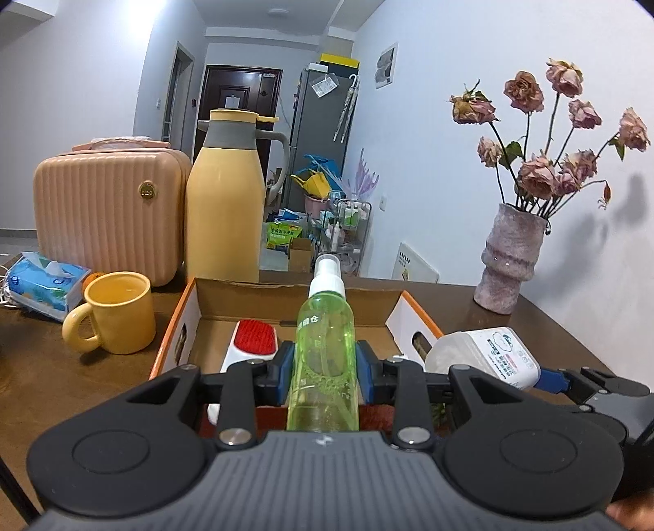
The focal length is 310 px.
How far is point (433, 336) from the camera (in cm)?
38.4
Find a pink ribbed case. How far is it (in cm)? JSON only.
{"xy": [106, 208], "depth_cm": 39.3}
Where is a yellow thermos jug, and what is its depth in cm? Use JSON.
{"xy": [226, 204], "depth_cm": 45.1}
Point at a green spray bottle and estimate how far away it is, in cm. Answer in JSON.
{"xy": [324, 347], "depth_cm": 13.5}
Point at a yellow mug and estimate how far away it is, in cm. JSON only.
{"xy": [114, 313], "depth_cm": 29.9}
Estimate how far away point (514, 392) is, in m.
0.075
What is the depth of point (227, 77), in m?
3.687
